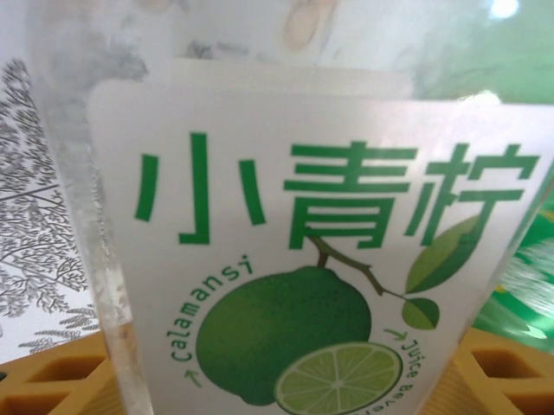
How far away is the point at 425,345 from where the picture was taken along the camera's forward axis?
62 mm

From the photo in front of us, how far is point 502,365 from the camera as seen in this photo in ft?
0.230

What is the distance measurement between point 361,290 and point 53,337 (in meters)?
0.151

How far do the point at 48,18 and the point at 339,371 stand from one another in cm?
12.1

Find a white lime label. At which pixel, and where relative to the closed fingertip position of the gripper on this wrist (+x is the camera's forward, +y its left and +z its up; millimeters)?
(286, 260), offset (-39, 0, 26)

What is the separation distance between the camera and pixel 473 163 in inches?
2.10

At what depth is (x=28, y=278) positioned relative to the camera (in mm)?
135

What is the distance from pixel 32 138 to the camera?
112mm

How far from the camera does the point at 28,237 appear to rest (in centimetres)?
12.7

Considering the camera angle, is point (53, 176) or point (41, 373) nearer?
point (41, 373)

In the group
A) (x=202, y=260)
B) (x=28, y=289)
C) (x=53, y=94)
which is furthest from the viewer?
(x=28, y=289)

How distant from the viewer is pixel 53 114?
11.0cm

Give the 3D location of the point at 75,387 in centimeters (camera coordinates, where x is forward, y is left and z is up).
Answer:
(6.0, 3.5, -3.2)

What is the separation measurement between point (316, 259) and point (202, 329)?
2.2 centimetres

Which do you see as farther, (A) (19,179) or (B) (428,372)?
(A) (19,179)

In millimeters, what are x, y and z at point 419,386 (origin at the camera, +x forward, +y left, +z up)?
(65, -28, -34)

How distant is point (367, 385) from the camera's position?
0.063m

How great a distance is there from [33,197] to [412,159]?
127 millimetres
